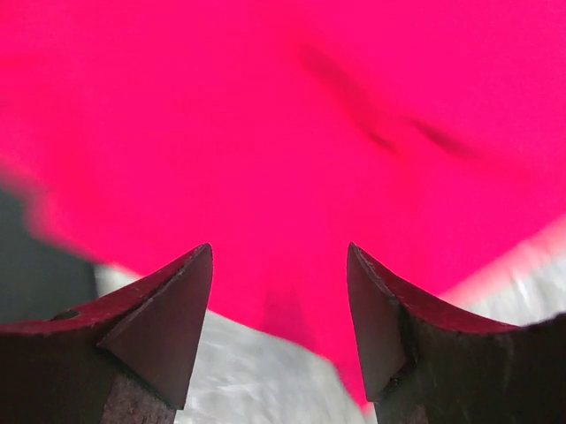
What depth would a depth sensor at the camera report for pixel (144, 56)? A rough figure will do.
213 mm

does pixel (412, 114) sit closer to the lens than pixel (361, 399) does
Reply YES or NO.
YES

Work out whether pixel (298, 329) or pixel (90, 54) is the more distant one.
Pixel (298, 329)

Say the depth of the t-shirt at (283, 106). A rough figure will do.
221 mm

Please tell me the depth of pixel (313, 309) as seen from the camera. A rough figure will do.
255 mm

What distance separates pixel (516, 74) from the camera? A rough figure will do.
225 mm

